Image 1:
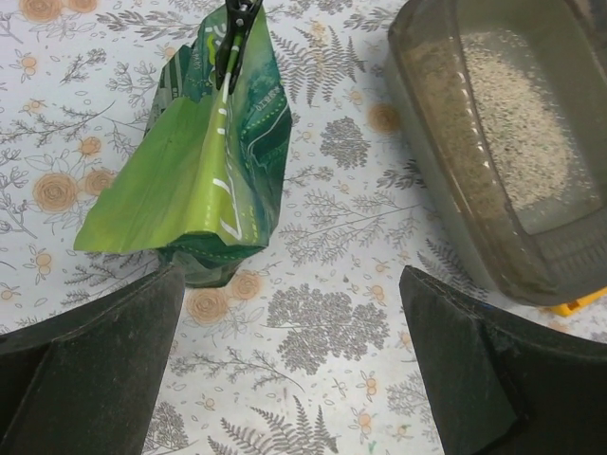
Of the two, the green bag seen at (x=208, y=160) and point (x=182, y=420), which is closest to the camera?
green bag seen at (x=208, y=160)
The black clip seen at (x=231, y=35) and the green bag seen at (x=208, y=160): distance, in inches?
3.3
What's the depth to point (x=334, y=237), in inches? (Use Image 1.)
15.9
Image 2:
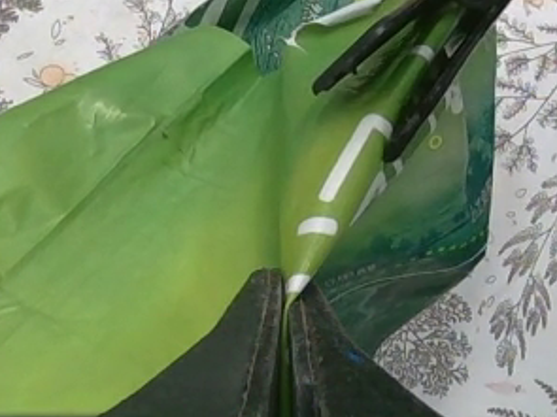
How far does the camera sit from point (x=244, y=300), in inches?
4.9
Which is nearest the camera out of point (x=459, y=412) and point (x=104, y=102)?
point (x=104, y=102)
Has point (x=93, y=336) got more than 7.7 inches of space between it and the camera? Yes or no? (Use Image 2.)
No.
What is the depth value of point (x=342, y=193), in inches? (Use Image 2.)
5.4
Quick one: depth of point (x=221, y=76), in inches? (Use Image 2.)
7.4
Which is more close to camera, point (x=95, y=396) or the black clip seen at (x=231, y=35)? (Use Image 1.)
point (x=95, y=396)
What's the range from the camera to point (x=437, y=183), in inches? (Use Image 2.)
7.8
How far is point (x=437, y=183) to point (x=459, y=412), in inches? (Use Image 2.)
6.0
